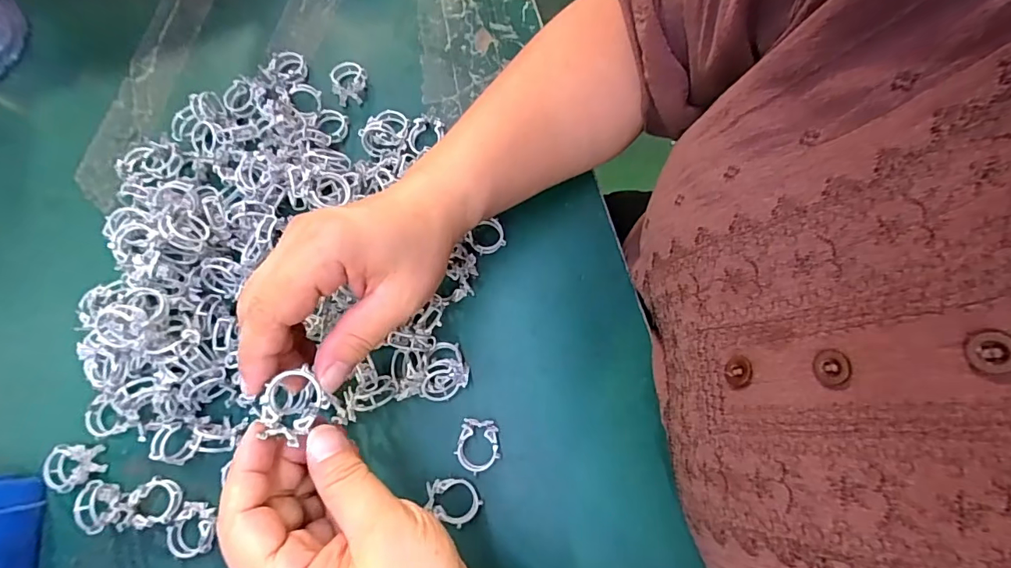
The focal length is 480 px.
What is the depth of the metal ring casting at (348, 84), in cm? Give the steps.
Edges: (345, 61), (345, 107)
Real size ≈ 3.5 cm
Apparent size = 107 − 61 = 46 px
Distance from the camera = focal length × real size ÷ apparent size = 480 × 3.5 ÷ 46 = 36.5 cm
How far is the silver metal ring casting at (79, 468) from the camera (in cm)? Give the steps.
Edges: (42, 468), (107, 468)
Real size ≈ 4.1 cm
Apparent size = 107 − 42 = 65 px
Distance from the camera = focal length × real size ÷ apparent size = 480 × 4.1 ÷ 65 = 30.3 cm
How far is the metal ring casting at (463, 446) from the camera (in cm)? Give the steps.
Edges: (475, 418), (475, 475)
Real size ≈ 3.4 cm
Apparent size = 475 − 418 = 57 px
Distance from the camera = focal length × real size ÷ apparent size = 480 × 3.4 ÷ 57 = 28.6 cm
